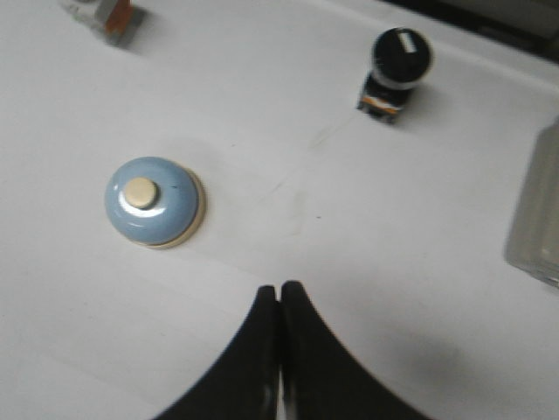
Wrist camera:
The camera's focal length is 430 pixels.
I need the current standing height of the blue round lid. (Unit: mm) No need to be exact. 41 mm
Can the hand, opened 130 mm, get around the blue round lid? yes
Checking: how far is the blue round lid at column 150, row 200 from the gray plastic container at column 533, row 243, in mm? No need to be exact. 233 mm
